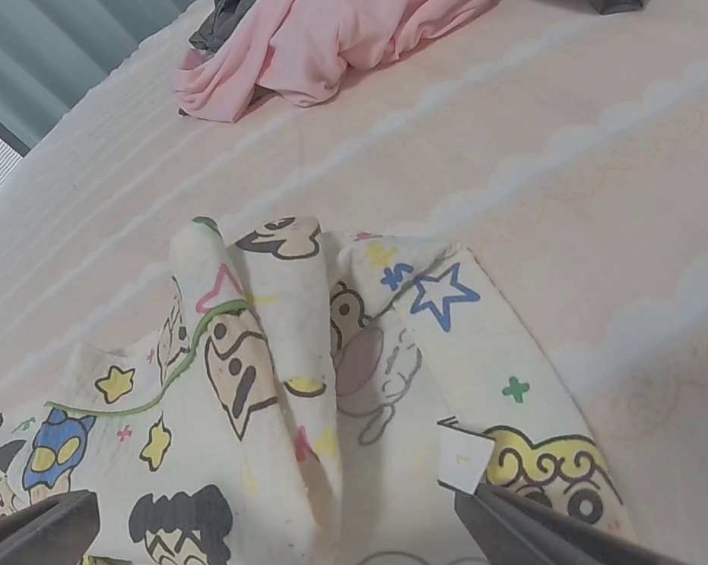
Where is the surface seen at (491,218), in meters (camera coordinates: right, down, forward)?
(0.054, -0.025, 0.152)

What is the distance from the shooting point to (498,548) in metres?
0.075

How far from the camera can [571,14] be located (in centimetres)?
20.3

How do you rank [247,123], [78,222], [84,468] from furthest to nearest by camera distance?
1. [78,222]
2. [247,123]
3. [84,468]

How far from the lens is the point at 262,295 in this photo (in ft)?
0.422

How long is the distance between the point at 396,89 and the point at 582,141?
11.5 centimetres

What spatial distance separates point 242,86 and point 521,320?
26.6 centimetres

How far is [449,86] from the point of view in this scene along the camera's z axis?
20.8cm

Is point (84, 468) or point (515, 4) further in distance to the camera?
point (515, 4)

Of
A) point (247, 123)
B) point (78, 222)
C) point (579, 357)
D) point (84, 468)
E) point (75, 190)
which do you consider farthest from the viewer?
point (75, 190)

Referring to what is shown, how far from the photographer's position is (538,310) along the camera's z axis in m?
0.127

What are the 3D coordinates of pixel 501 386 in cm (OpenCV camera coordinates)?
(4.6, 3.1, 11.8)

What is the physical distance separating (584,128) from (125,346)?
258mm

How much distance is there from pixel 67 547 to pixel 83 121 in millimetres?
933

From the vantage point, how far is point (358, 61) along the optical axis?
24.0cm

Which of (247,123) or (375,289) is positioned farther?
(247,123)

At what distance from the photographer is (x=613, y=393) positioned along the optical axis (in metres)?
0.104

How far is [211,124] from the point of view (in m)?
0.315

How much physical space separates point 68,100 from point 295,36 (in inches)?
59.92

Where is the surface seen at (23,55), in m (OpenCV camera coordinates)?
(-1.155, -0.871, 1.000)

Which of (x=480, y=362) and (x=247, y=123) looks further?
(x=247, y=123)

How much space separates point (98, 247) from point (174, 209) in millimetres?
95

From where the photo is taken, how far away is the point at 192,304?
12.8 centimetres
